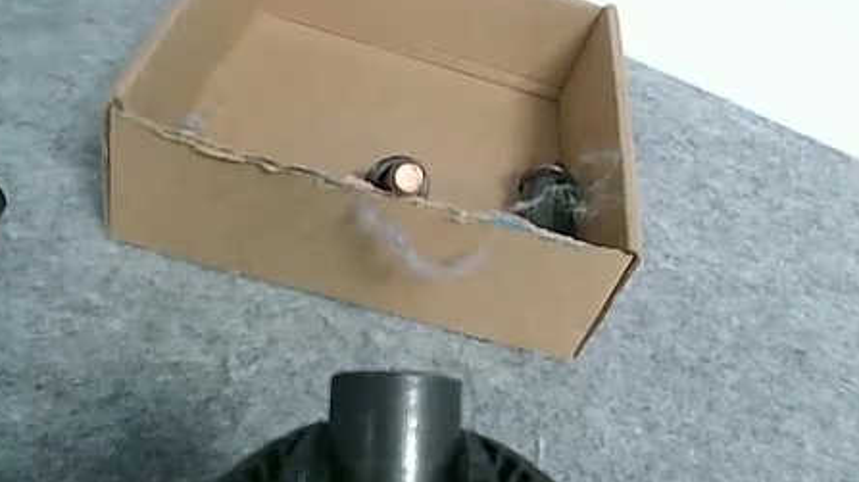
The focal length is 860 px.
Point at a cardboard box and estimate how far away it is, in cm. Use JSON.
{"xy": [325, 47], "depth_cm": 36.2}
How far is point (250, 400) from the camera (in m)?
0.234
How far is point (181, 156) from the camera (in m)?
0.231
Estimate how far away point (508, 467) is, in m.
0.121
